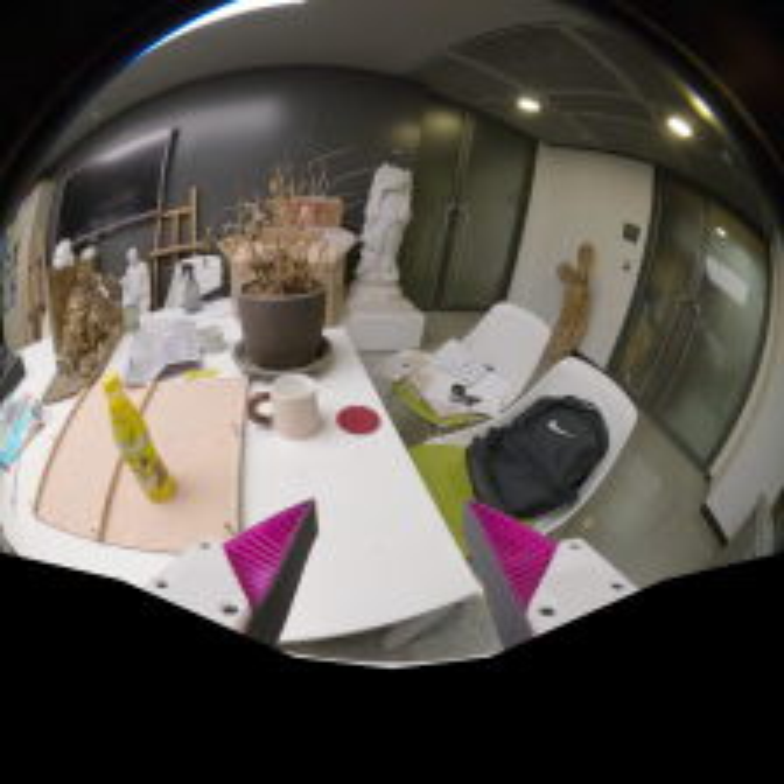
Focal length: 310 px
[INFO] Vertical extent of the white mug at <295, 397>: 0.092 m
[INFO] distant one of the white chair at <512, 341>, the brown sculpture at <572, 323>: The brown sculpture
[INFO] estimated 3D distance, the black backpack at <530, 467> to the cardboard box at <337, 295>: 0.827 m
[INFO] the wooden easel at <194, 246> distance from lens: 1.913 m
